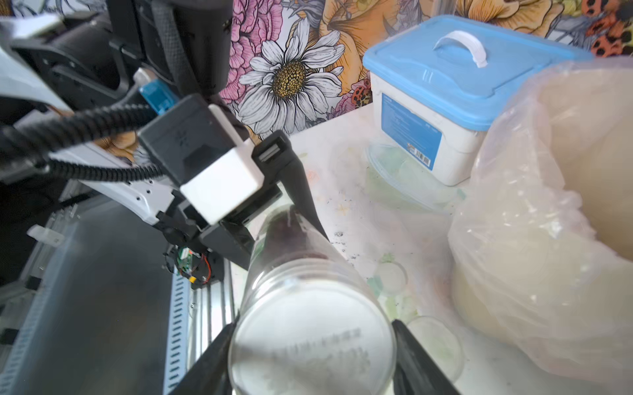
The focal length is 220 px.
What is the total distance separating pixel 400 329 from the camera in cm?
8.5

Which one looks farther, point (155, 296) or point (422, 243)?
point (155, 296)

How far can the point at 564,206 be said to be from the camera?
0.14 metres

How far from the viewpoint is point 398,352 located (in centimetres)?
8.2

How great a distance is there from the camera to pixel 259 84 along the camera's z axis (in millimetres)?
582

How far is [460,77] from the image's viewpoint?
380mm

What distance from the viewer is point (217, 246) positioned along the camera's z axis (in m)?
0.17

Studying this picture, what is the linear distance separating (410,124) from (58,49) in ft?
1.64

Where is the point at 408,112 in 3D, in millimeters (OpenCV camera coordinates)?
(201, -178, 451)

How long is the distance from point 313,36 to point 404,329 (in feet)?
2.08

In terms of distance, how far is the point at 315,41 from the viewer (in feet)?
1.81

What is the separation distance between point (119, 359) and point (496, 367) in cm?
63.5

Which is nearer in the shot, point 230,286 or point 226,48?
point 226,48

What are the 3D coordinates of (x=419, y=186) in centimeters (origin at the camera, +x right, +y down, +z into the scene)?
(24.0, -4.1, 48.8)

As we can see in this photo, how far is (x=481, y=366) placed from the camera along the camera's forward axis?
1.025ft

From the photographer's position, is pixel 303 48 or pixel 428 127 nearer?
pixel 428 127

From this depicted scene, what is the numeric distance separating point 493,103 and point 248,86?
0.52 meters
